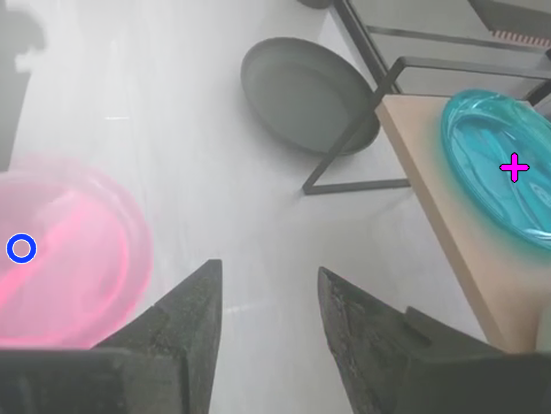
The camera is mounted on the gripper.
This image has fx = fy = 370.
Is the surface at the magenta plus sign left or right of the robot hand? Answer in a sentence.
To line up with the surface at the magenta plus sign, the gripper must shift right.
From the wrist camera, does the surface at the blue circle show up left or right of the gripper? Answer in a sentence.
With respect to the fingers, the surface at the blue circle is located on the left.
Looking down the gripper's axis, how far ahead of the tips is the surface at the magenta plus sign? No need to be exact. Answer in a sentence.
Along the tool axis, the surface at the magenta plus sign sits beyond the tool tip by 200 mm.
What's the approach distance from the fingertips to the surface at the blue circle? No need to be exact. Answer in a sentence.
Only counting the approach direction, the surface at the blue circle is forward of the fingertip plane by 179 mm.
